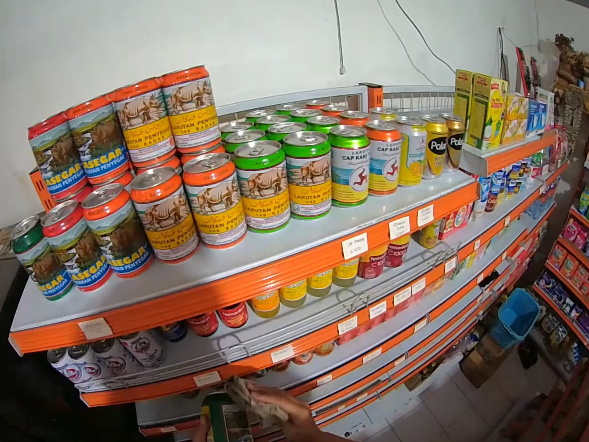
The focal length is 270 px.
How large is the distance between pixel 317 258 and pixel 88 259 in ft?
0.964

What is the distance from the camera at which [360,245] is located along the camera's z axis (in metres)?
0.367

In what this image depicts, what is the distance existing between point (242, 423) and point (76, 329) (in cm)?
25.4

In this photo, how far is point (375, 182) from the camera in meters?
0.424

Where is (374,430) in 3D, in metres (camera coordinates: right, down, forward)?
(0.557, 1.315, 1.283)

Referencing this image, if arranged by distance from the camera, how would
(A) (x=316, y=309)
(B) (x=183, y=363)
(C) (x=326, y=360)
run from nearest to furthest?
(B) (x=183, y=363)
(A) (x=316, y=309)
(C) (x=326, y=360)

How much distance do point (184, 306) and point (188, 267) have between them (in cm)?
5.2

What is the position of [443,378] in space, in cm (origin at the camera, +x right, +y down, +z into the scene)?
(114.8, 115.9, 154.6)

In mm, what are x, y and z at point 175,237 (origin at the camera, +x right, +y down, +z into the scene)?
(-141, 21, 301)

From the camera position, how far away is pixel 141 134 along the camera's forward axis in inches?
11.08

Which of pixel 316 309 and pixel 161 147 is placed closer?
pixel 161 147

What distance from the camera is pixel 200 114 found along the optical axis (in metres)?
0.304

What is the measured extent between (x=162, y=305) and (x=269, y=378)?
1.495 ft

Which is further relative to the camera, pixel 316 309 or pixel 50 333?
pixel 316 309

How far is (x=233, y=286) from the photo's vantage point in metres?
0.312

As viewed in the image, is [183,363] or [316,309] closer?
[183,363]

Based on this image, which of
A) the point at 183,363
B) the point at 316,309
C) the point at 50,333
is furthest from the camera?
the point at 316,309

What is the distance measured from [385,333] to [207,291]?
579mm

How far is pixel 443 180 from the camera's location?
19.45 inches

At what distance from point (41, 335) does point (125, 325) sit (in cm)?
12.9

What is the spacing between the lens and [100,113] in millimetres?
245

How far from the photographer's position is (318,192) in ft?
1.178

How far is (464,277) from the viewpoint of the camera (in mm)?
854
